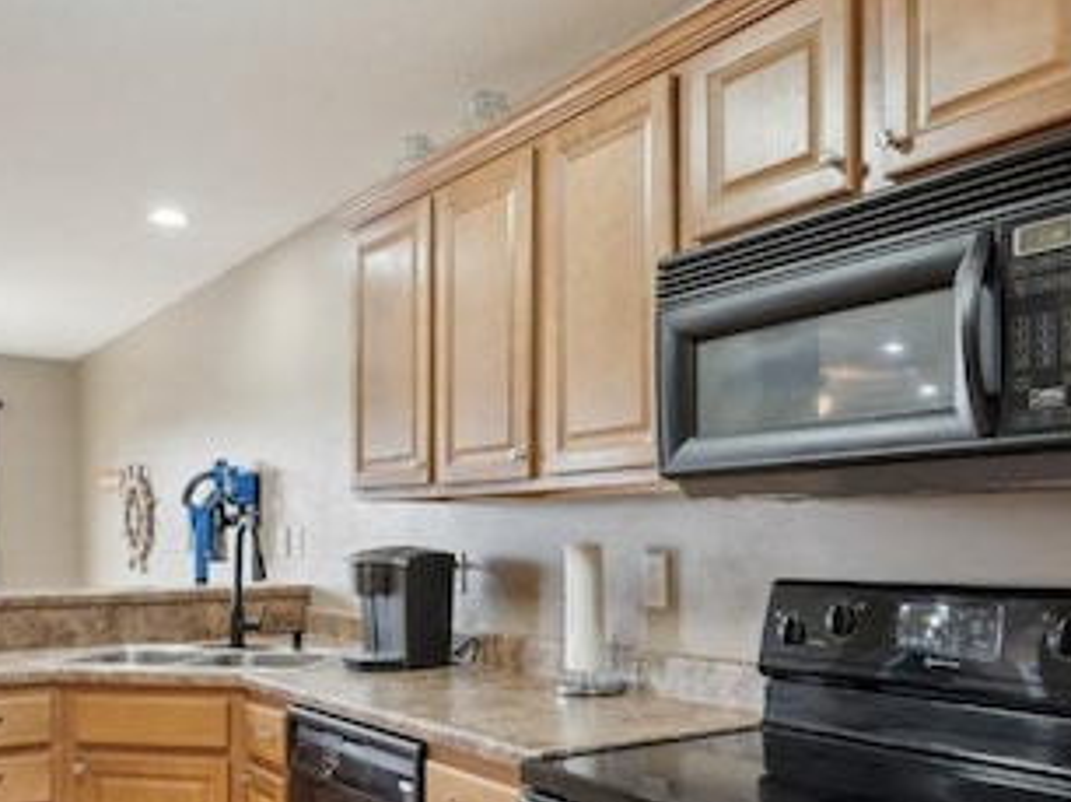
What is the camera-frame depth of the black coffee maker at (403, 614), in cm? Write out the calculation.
Opposite edges: (403, 546), (403, 669)
Physical size across the view ≈ 33.6 cm
Size in pixels = 669 − 546 = 123 px
Focal length ≈ 1100 px
Distance = focal length × physical size / size in pixels = 1100 × 33.6 / 123 = 300.5 cm
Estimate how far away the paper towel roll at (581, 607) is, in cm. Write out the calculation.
Opposite edges: (585, 541), (584, 675)
Physical size across the view ≈ 30.1 cm
Size in pixels = √((585 − 584)² + (675 − 541)²) = 134 px
Distance = focal length × physical size / size in pixels = 1100 × 30.1 / 134 = 247.1 cm
